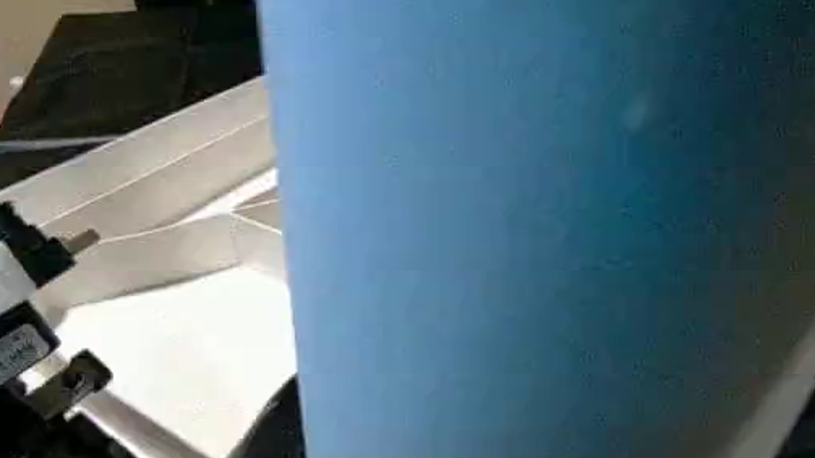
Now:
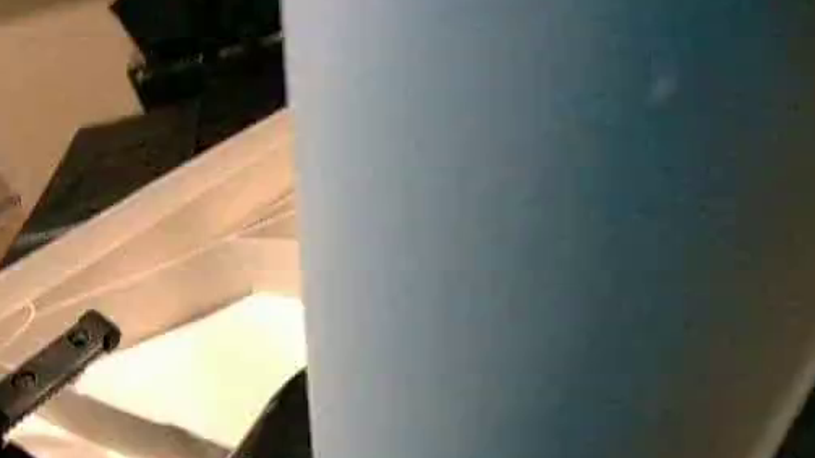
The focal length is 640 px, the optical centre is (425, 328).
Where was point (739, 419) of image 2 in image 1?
on the gripper
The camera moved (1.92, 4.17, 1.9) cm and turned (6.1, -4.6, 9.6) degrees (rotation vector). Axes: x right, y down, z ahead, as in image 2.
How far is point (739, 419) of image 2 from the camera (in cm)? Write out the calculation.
Same point in image 1: it moves with the camera, so can't triangulate
Depth ≈ 5.2 cm
